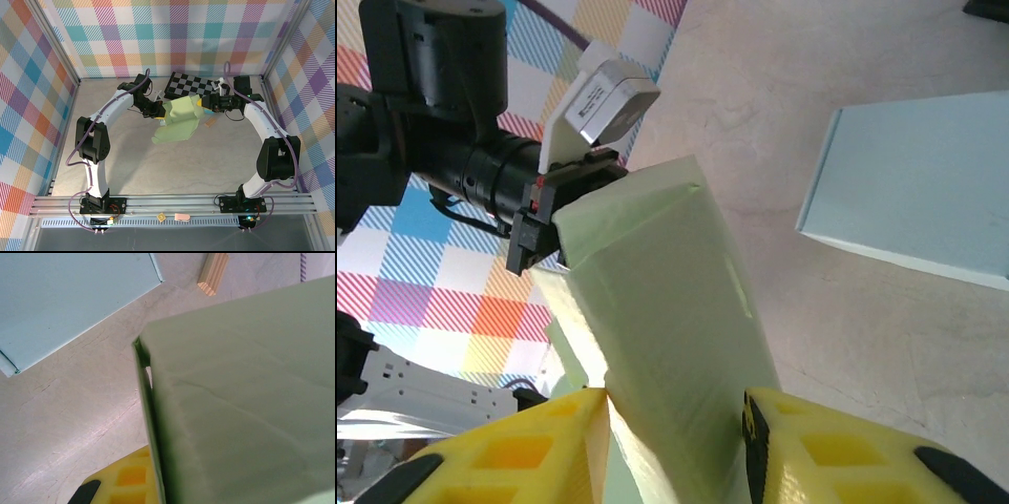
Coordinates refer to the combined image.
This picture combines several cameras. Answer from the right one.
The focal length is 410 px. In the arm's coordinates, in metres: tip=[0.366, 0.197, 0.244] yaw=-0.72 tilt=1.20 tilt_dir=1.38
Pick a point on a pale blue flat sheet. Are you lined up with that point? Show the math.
Pale blue flat sheet: pixel (925, 189)
Where the gripper would land if lowered vertically: (674, 409)
Gap right in the image ≈ 0.008 m
Gap up in the image ≈ 0.137 m
Image right, in the arm's axes = (cos(yaw), sin(yaw)) = (cos(-0.72), sin(-0.72)) = (0.752, -0.659)
Image up, in the arm's axes = (-sin(yaw), cos(yaw)) = (0.659, 0.752)
Move = gap right × image right + gap up × image up = 0.008 × (0.752, -0.659) + 0.137 × (0.659, 0.752) = (0.096, 0.098) m
New position = tip + move = (0.366, 0.197) + (0.096, 0.098) = (0.462, 0.295) m
Length of the move = √(0.096² + 0.098²) = 0.137 m
Lined up (within 0.02 m)? 0.137 ≥ 0.02, so no
